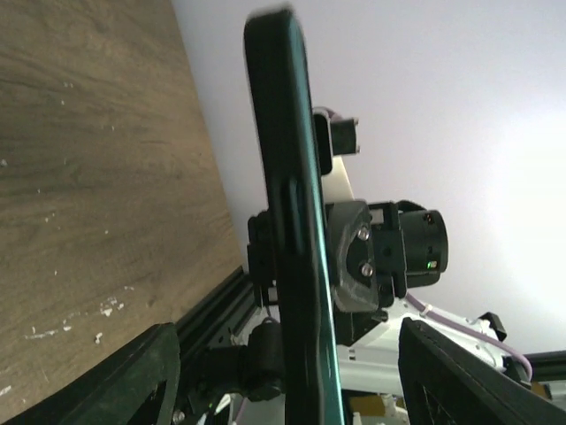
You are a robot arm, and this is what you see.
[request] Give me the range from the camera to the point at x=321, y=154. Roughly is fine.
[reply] 22 cm
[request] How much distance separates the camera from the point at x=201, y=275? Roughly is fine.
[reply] 56 cm
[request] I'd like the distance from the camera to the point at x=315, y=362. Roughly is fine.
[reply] 10 cm
